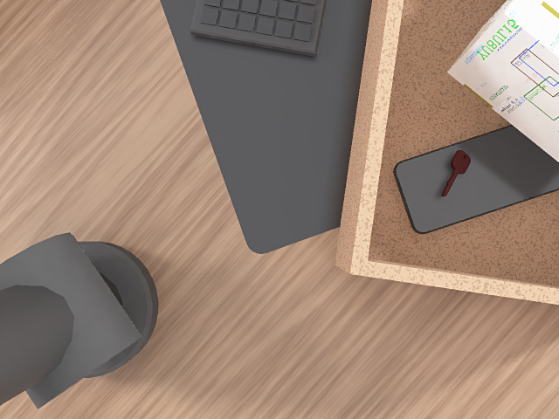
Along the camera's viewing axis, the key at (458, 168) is 607mm out.
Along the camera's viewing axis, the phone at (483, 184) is 616mm out.
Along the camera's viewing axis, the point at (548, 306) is 620mm out.
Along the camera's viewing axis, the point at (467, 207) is 615mm out.
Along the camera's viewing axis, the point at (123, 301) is 594mm out.
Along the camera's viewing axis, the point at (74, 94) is 641mm out.
